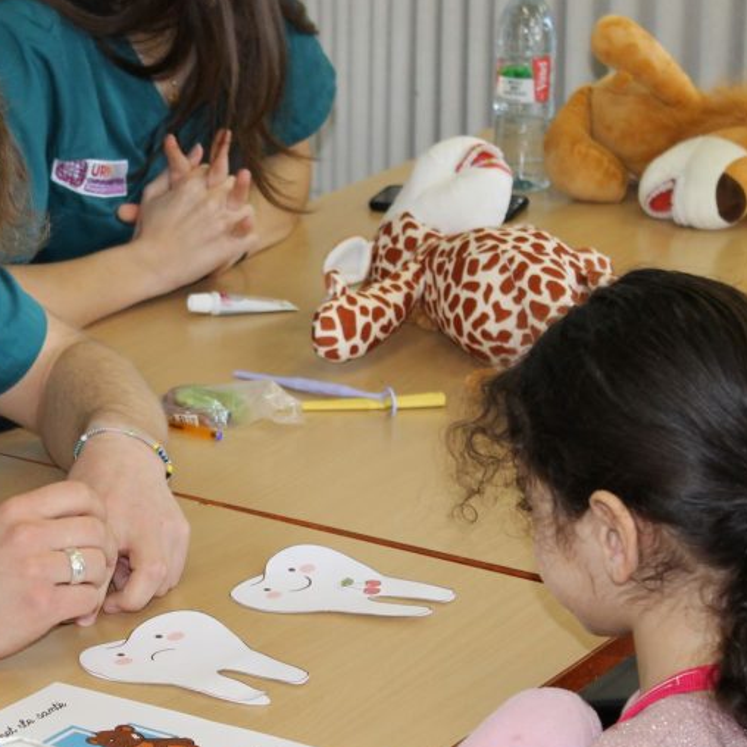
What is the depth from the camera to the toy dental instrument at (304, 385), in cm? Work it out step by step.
Opposite edges: (234, 377), (391, 396)
Actual span parallel to the image plane ≈ 17.3 cm
Apparent span = √((391 - 234)² + (396 - 377)²) = 158 px
Focal length ≈ 1720 px
Distance from the camera = focal length · actual span / apparent span = 1720 · 17.3 / 158 = 188.3 cm
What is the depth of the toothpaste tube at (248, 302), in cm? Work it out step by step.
Opposite edges: (185, 303), (294, 304)
Actual span parallel to the image plane ≈ 13.5 cm
Apparent span = √((294 - 185)² + (304 - 303)²) = 109 px
Distance from the camera = focal length · actual span / apparent span = 1720 · 13.5 / 109 = 213.0 cm
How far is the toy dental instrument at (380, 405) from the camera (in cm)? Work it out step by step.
Opposite edges: (300, 408), (446, 400)
Actual span parallel to the image plane ≈ 15.6 cm
Apparent span = √((446 - 300)² + (408 - 400)²) = 146 px
Distance from the camera = focal length · actual span / apparent span = 1720 · 15.6 / 146 = 183.8 cm
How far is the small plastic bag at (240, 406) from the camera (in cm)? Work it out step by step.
Opposite edges: (166, 411), (299, 400)
Actual span parallel to the image plane ≈ 14.1 cm
Apparent span = √((299 - 166)² + (411 - 400)²) = 133 px
Distance from the camera = focal length · actual span / apparent span = 1720 · 14.1 / 133 = 182.3 cm
